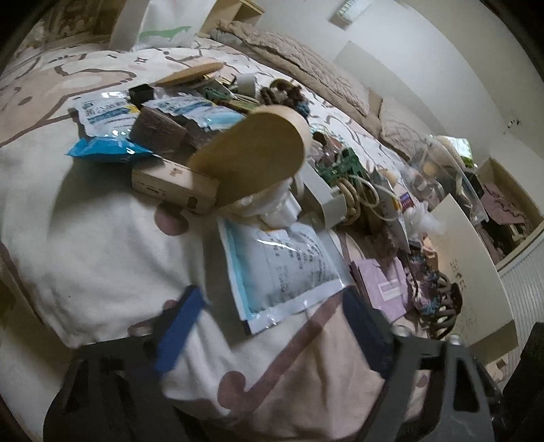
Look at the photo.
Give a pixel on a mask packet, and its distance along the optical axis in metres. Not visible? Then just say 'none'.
x=278, y=268, 0.122 m
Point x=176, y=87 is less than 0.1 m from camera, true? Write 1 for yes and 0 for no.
0
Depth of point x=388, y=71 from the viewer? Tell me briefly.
I'd estimate 0.850 m.
